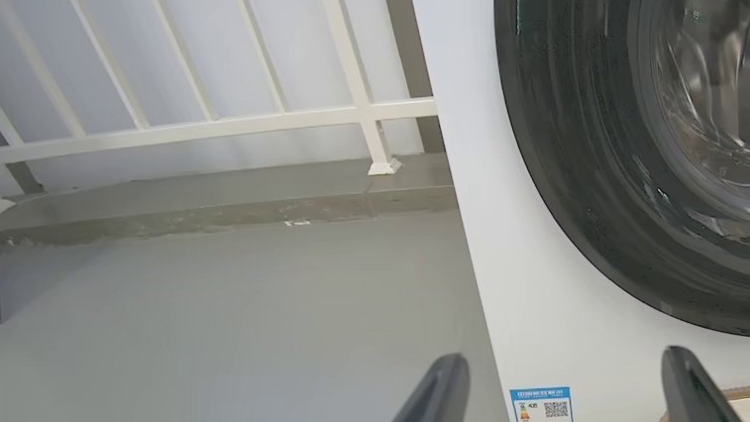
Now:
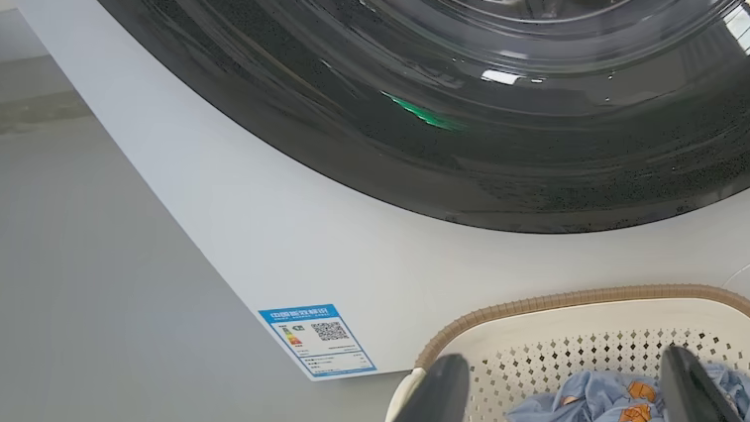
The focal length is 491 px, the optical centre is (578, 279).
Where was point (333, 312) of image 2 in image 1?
[566, 393]
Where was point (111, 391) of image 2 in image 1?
out of view
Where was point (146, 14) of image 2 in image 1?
[557, 182]
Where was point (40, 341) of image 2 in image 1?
[260, 408]
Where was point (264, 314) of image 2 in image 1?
[512, 393]
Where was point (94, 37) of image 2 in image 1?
[495, 189]
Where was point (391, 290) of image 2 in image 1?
[618, 377]
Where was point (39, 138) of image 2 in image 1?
[229, 234]
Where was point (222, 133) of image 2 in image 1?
[552, 255]
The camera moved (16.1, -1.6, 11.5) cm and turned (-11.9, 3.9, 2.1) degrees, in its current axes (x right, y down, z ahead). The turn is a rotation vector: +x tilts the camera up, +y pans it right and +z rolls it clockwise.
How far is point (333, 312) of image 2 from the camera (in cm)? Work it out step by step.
Match in image 1: (566, 393)
Lens distortion: small
Corrected for the turn = (566, 393) rotated by (11.9, -3.9, -2.1) degrees = (535, 290)
Parallax in x = 535 - 333 = 202 px
Pixels from centre = 535 - 578 = -43 px
Depth = (focal length · move right - pixels from centre · move ahead) / parallax = (491 · 16.1 - (-43) · 11.5) / 202 = (7905.1 - (-494.5)) / 202 = 8399.6 / 202 = 41.6 cm
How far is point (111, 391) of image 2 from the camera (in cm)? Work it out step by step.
Match in image 1: out of view, so can't triangulate
Estimated depth ≈ 50.8 cm
